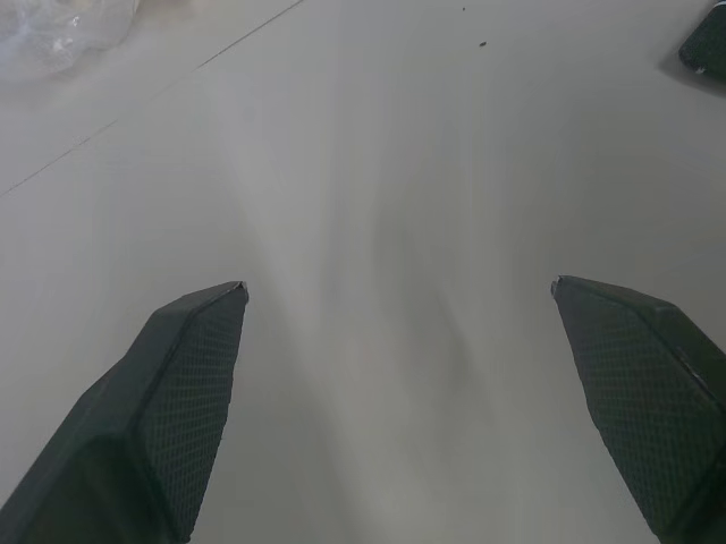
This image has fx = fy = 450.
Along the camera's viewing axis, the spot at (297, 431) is 5 inches out.
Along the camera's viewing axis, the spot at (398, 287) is 6 inches out.
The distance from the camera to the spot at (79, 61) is 10 inches.
